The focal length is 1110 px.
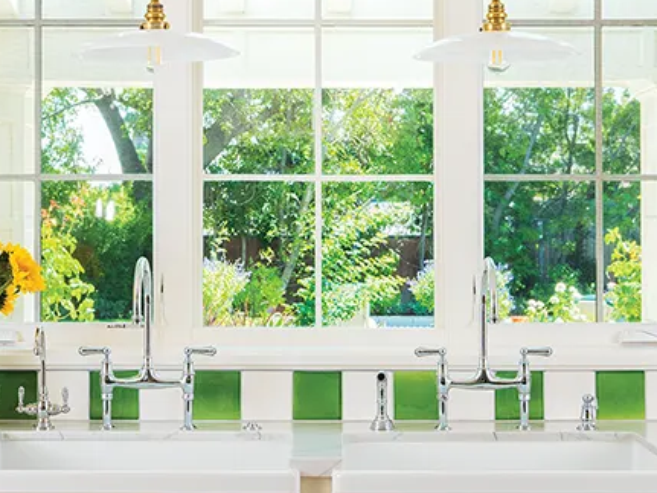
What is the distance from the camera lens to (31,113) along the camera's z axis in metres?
2.77

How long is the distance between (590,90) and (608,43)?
5.0 inches

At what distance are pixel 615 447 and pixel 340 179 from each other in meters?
0.90

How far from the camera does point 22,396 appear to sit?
256 cm

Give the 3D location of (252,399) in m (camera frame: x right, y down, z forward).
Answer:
(-0.18, 0.36, 2.62)

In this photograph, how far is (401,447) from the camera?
2.41m

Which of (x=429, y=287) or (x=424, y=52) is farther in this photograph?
(x=429, y=287)

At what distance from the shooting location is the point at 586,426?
247 centimetres

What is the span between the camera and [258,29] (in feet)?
8.99

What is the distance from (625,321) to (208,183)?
3.58 feet

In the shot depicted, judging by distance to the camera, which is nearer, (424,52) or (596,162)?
(424,52)

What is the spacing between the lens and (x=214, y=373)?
8.58 ft

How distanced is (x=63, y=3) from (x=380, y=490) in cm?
147

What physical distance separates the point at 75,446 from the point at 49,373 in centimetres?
27

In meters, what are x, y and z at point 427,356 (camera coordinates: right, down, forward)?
(0.23, 0.26, 2.61)

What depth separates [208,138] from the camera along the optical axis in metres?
2.77

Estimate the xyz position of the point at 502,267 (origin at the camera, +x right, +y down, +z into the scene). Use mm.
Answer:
(432, 53, 2771)

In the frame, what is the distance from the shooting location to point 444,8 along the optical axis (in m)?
2.71

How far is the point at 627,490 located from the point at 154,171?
133cm

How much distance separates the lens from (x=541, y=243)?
277 centimetres
